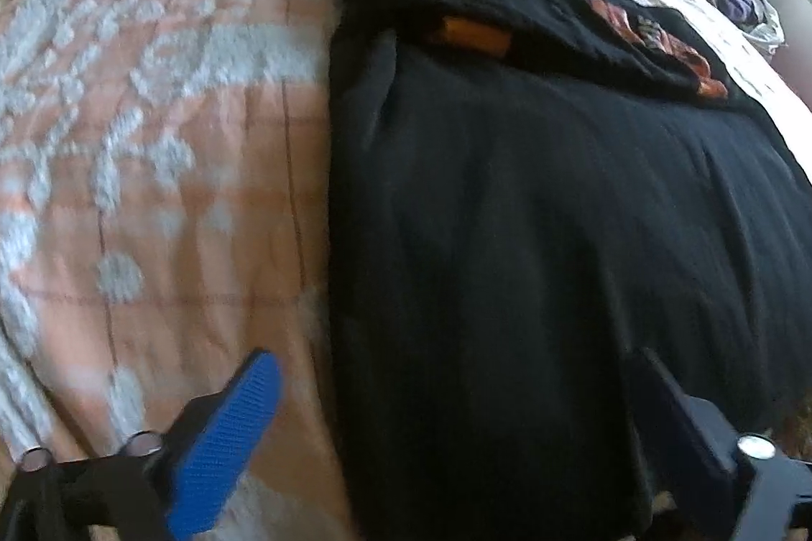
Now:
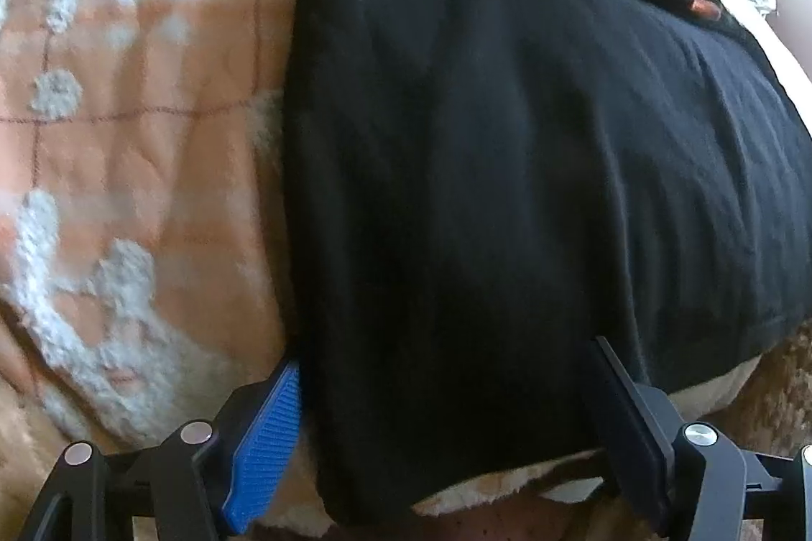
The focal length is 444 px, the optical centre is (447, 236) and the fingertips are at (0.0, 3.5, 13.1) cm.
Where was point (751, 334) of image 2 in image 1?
[758, 419]
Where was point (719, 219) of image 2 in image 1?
[724, 331]
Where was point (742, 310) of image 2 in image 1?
[749, 403]
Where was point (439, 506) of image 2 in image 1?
out of view
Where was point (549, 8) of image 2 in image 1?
[557, 149]
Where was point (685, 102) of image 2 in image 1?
[691, 213]
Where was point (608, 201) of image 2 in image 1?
[615, 344]
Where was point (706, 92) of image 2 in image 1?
[712, 194]
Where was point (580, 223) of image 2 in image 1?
[589, 372]
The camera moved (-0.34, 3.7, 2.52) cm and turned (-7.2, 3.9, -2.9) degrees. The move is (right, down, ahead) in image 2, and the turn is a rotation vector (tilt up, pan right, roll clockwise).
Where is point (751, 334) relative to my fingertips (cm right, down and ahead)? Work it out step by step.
Same point in image 1: (758, 419)
Lens distortion: too large to triangulate
Estimated depth ≈ 19.7 cm
Right of the camera ≈ 16.7 cm
Down from the camera ≈ 5.4 cm
Offset = (right, down, depth) - fingertips = (16.7, 5.4, 19.7) - (0.0, 3.5, 13.1) = (16.7, 1.9, 6.6) cm
If I closed now, would that point be between the fingertips? no
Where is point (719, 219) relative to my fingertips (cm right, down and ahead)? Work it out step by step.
Same point in image 1: (724, 331)
Lens distortion: too large to triangulate
Estimated depth ≈ 18.3 cm
Right of the camera ≈ 13.0 cm
Down from the camera ≈ -0.8 cm
Offset = (right, down, depth) - fingertips = (13.0, -0.8, 18.3) - (0.0, 3.5, 13.1) = (13.0, -4.3, 5.2) cm
If I closed now, would that point be between the fingertips? no
